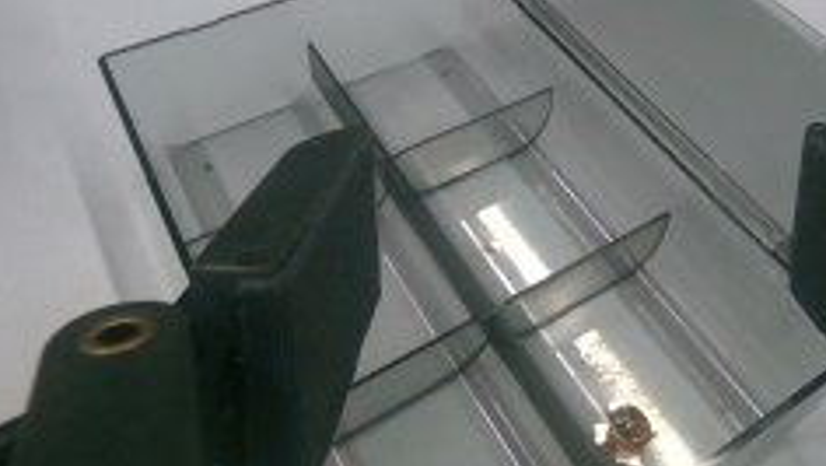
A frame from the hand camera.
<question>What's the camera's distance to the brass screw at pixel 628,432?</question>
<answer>7.7 in</answer>
